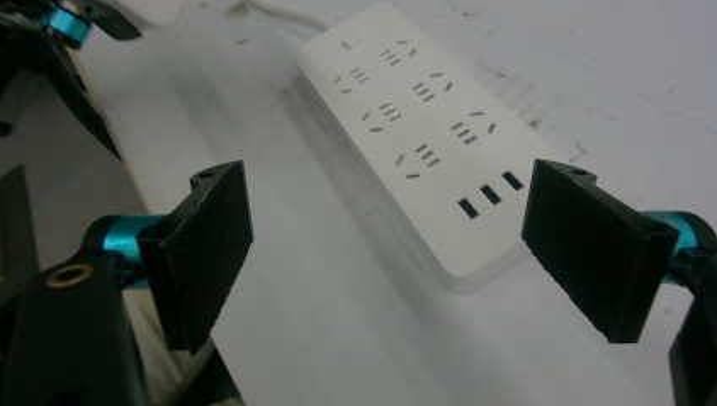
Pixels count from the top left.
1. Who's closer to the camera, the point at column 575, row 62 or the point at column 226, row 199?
point at column 226, row 199
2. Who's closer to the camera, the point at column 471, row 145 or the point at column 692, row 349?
point at column 692, row 349
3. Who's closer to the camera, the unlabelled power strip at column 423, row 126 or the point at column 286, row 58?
unlabelled power strip at column 423, row 126
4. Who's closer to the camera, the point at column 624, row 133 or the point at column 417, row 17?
point at column 624, row 133
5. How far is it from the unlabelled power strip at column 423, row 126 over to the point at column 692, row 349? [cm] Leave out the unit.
17.8
